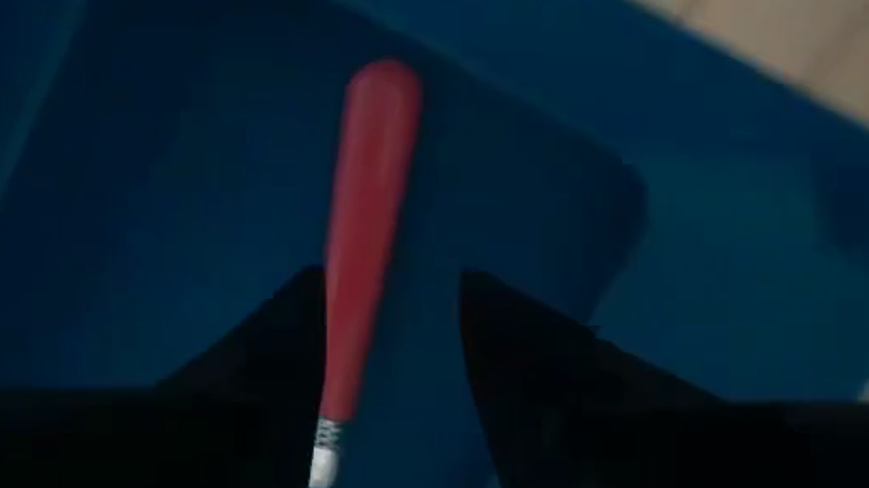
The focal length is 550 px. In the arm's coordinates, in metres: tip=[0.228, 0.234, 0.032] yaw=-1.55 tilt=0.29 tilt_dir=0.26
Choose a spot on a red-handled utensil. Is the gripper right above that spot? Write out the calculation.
Red-handled utensil: pixel (366, 215)
Spot straight below the gripper: (405, 260)
Offset right in the picture ≈ -0.011 m
Offset up in the picture ≈ 0.013 m
Picture right, in the arm's axes = (cos(yaw), sin(yaw)) = (cos(-1.55), sin(-1.55)) = (0.021, -1.000)
Picture up, in the arm's axes = (-sin(yaw), cos(yaw)) = (1.000, 0.021)
Move = offset right × picture right + offset up × picture up = -0.011 × (0.021, -1.000) + 0.013 × (1.000, 0.021) = (0.013, 0.011) m
Target = tip + move = (0.228, 0.234) + (0.013, 0.011) = (0.241, 0.245) m
Distance to move = √(0.013² + 0.011²) = 0.017 m
Lined up (within 0.02 m)? 0.017 < 0.02, so yes
